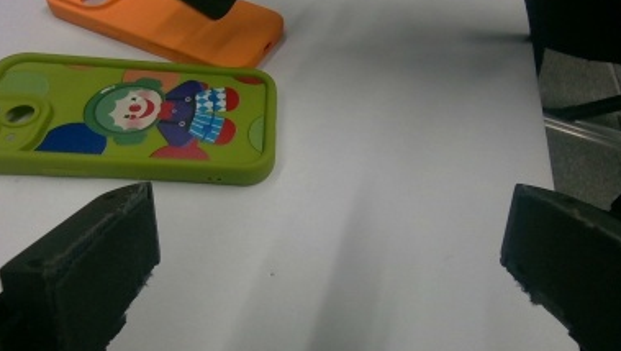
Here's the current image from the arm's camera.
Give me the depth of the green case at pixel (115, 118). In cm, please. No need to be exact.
17 cm
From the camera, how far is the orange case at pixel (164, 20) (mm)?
229 mm
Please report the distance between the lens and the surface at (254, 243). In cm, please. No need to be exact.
16 cm
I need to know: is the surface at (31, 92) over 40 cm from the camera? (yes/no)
no
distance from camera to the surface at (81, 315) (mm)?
59 mm
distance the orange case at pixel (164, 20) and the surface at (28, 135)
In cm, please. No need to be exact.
11 cm
